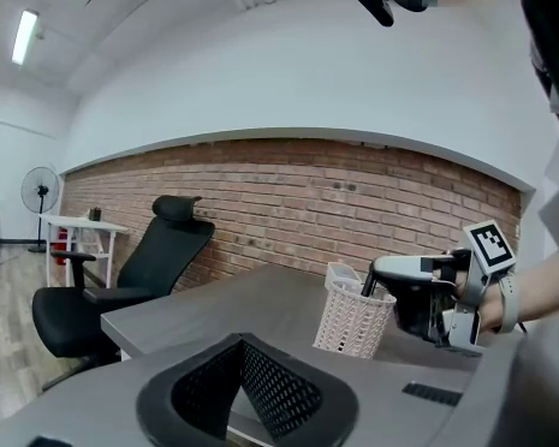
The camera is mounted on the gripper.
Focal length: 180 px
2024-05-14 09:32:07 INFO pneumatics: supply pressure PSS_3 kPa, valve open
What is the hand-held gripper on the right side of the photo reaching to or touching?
A white basket with holes

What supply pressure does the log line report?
PSS_3 kPa

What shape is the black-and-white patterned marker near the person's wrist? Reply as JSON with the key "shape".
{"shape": "square"}

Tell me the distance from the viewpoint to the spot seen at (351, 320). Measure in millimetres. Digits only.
197

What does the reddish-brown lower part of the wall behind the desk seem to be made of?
It seems to be made of bricks.

